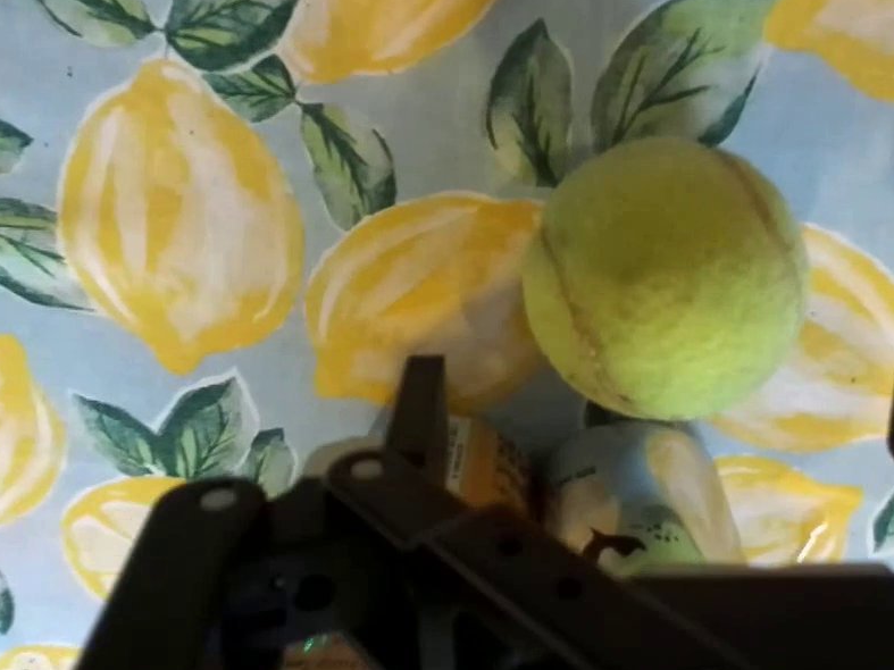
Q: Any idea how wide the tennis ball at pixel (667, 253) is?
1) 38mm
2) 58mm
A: 2) 58mm
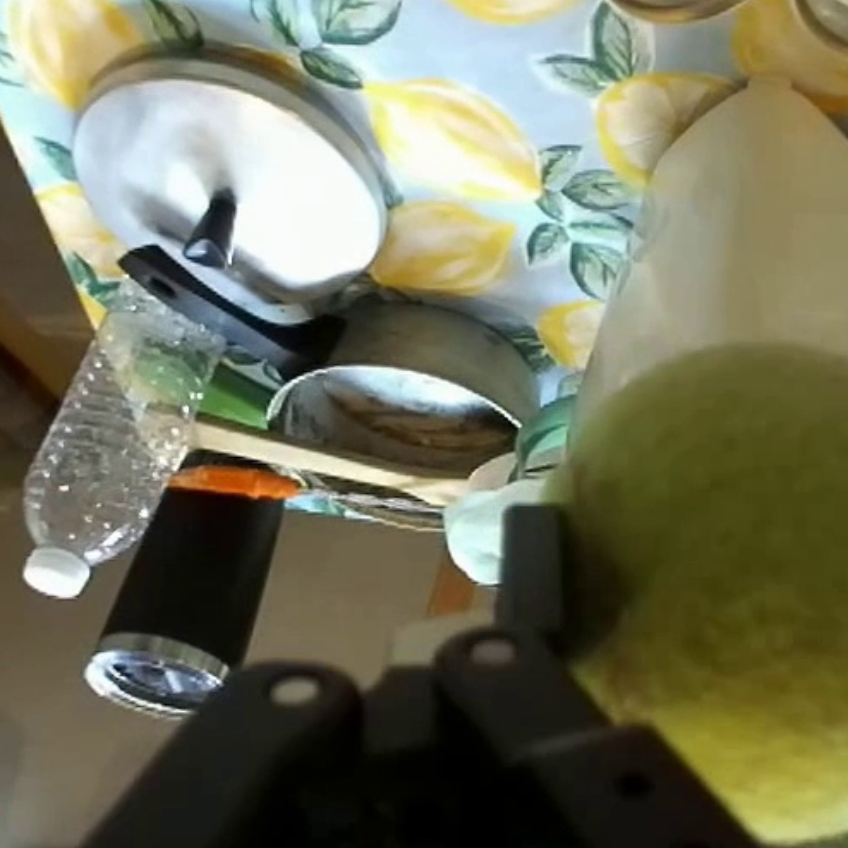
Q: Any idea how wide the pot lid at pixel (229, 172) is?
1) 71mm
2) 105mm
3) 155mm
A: 2) 105mm
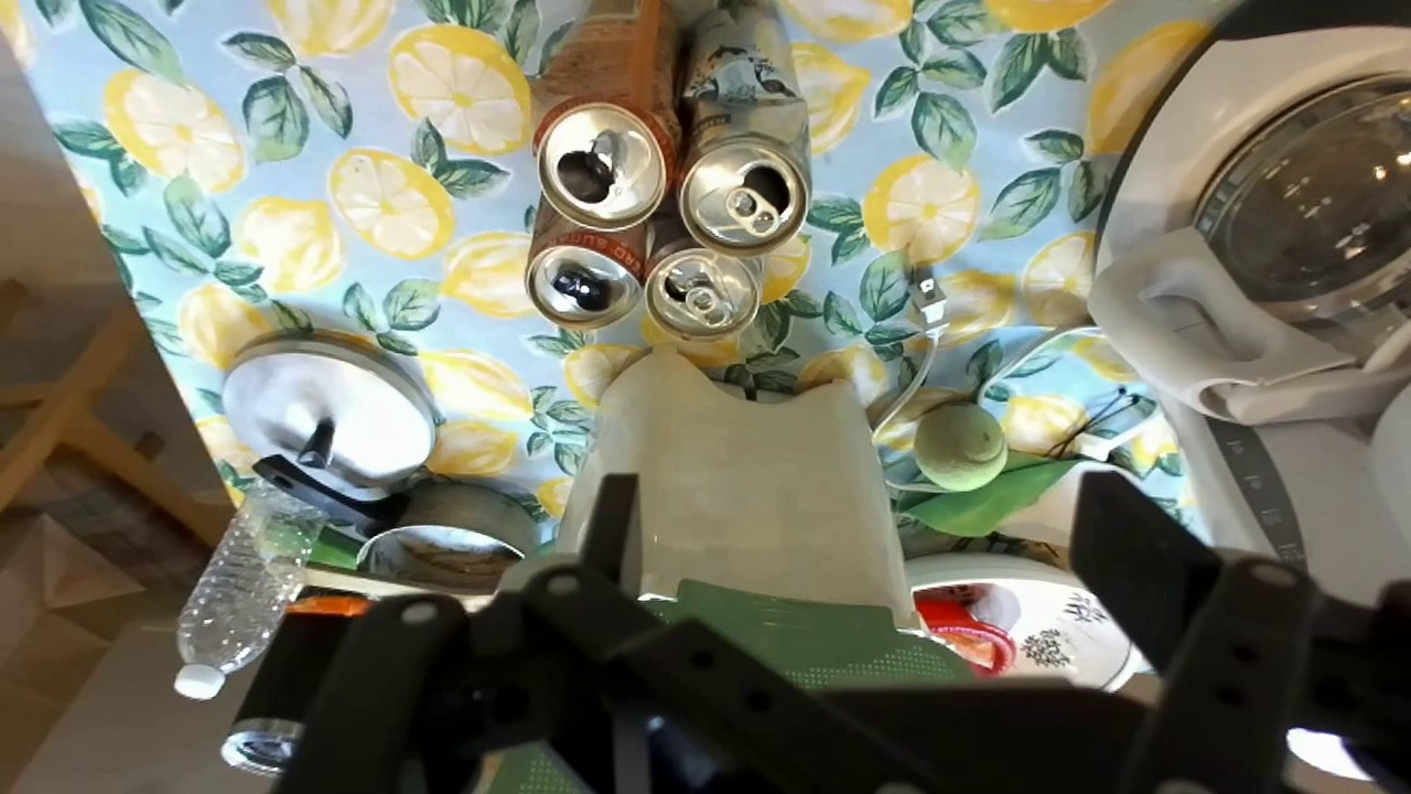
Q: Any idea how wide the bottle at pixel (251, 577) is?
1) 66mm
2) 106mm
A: 1) 66mm
